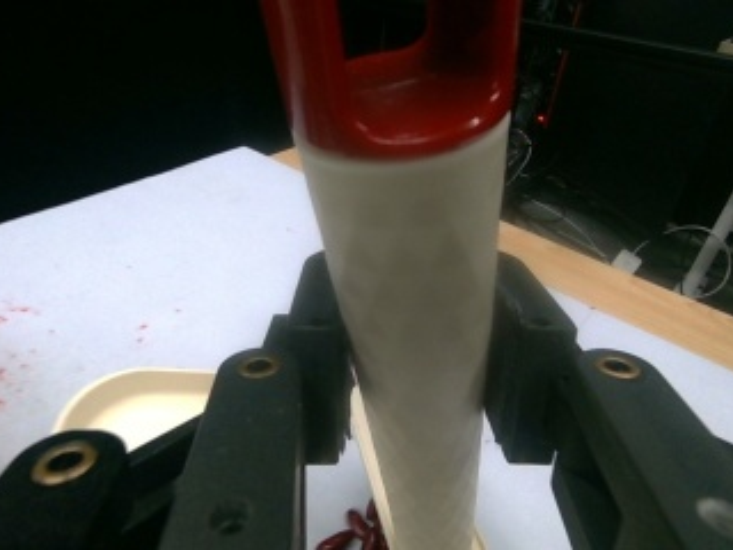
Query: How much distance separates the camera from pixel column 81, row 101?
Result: 0.922 meters
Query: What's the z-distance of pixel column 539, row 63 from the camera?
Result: 1.679 meters
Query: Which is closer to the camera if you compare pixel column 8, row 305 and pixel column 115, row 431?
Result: pixel column 115, row 431
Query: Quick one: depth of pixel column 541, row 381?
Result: 0.077 meters
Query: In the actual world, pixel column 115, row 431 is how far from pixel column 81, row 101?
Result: 0.888 meters
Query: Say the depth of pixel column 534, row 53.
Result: 1.651 meters
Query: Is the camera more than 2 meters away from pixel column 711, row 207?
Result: no
